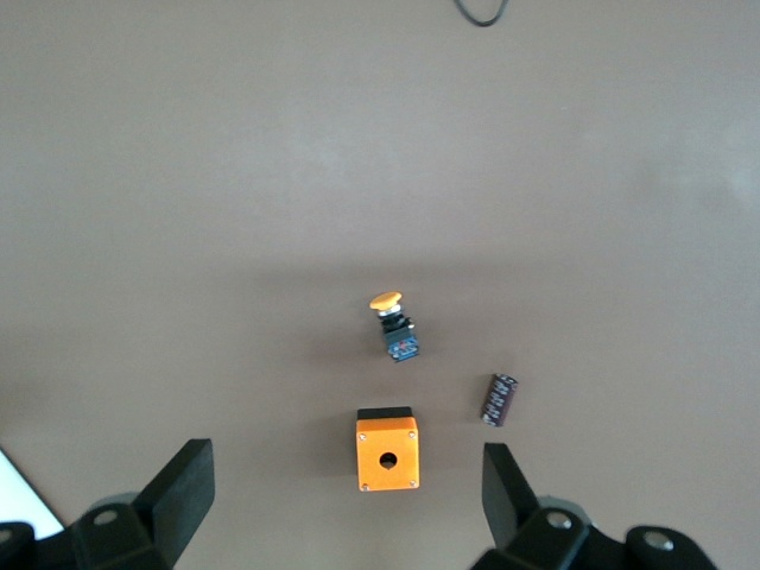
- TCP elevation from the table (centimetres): 40.9
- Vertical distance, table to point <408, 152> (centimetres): 0.0
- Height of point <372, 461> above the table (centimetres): 6.1
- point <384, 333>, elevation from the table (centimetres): 2.5
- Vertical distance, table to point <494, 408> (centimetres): 2.2
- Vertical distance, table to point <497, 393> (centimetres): 1.9
